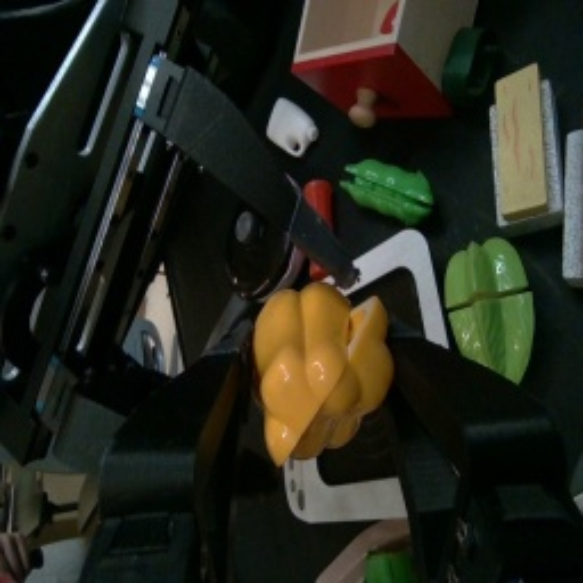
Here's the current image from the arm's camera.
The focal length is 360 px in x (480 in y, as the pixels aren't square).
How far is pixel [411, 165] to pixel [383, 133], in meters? approx 0.045 meters
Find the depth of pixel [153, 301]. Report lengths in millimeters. 668 millimeters.
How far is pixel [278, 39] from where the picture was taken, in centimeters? It's 51.2 centimeters away.
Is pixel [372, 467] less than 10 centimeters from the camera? no
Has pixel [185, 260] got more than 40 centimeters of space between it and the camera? yes
